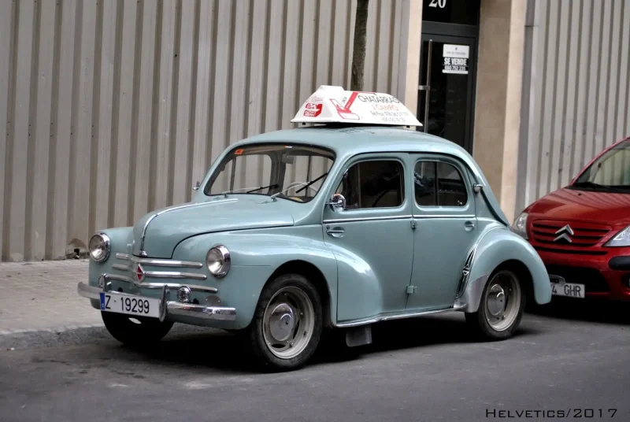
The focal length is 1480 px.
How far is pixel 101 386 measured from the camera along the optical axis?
933cm

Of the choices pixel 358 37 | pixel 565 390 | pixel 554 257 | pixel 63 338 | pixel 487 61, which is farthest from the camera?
pixel 487 61

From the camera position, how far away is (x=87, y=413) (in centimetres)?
831

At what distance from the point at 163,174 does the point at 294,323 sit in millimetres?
7772

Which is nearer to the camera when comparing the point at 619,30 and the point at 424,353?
the point at 424,353

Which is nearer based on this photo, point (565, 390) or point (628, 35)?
point (565, 390)

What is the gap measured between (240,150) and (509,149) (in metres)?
11.8

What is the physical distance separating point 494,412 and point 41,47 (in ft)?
29.5

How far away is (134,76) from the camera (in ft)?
56.7

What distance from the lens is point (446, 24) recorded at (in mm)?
22844

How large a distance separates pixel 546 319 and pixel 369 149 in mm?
3824

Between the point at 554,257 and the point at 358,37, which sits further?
the point at 358,37

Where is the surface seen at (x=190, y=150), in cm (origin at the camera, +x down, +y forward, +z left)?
(-73, 1802, 151)

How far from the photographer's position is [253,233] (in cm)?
1013

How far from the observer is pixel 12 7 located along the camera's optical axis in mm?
15944

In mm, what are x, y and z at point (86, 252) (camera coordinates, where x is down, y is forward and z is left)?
(475, 16982, 2627)

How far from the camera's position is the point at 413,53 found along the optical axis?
69.1 feet

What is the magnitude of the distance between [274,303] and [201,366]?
2.50ft

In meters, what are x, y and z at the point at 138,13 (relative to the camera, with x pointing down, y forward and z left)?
(-2.30, 17.26, 2.05)

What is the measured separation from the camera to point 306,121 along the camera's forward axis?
12.7 m

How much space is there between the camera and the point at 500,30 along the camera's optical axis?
2302 cm

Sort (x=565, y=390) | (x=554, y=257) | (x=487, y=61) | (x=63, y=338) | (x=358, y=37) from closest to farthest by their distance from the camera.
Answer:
(x=565, y=390) < (x=63, y=338) < (x=554, y=257) < (x=358, y=37) < (x=487, y=61)

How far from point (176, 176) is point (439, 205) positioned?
6623 mm
